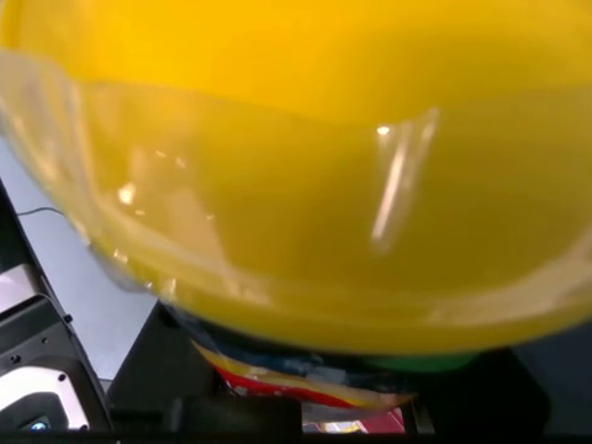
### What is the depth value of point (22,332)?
Depth: 427 millimeters.

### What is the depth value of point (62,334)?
Depth: 436 millimeters.

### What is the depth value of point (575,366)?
Depth: 245 millimeters.

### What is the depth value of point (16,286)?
Depth: 446 millimeters.

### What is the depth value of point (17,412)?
Depth: 380 millimeters.

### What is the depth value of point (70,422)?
Depth: 375 millimeters.

